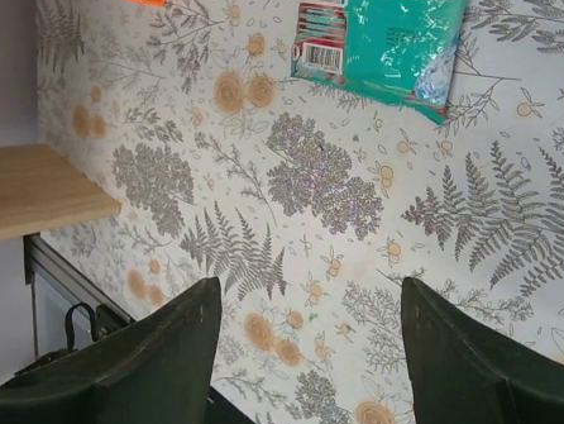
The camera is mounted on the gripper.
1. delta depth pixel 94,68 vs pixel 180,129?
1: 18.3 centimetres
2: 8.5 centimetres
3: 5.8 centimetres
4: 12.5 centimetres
2: 8.5 centimetres
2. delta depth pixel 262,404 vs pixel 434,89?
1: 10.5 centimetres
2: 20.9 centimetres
2: 20.9 centimetres
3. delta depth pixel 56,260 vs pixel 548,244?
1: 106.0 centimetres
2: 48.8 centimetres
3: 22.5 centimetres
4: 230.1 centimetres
2: 48.8 centimetres
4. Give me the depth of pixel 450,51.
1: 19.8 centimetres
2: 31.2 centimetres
2: 31.2 centimetres
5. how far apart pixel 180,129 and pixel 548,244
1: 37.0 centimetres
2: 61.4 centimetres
1: 37.0 centimetres
